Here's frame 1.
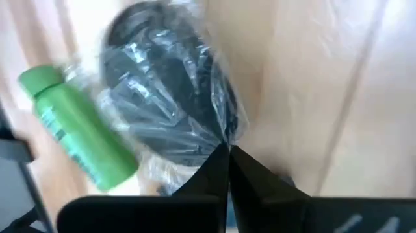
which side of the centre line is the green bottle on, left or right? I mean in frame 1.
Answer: left
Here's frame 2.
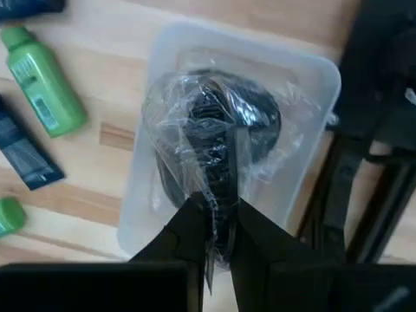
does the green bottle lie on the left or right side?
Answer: left
